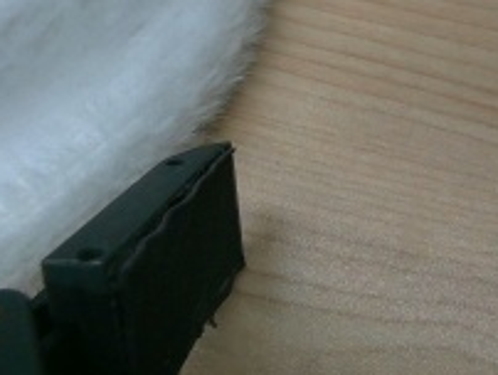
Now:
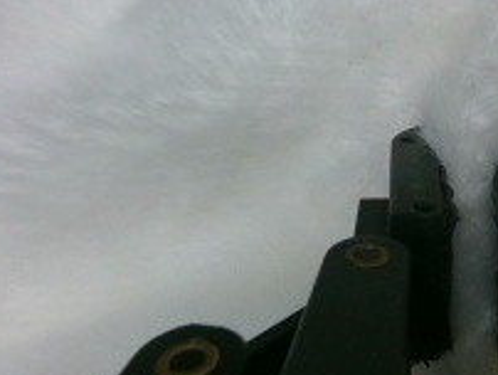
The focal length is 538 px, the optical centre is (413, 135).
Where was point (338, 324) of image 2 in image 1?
on the gripper
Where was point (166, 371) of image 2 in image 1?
on the gripper
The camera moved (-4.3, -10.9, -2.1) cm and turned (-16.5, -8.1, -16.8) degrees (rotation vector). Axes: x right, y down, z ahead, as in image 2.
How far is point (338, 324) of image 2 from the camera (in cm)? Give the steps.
Same point in image 1: it moves with the camera, so can't triangulate
Depth ≈ 5.7 cm
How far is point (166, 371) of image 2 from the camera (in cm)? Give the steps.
Same point in image 1: it moves with the camera, so can't triangulate
Depth ≈ 5.3 cm
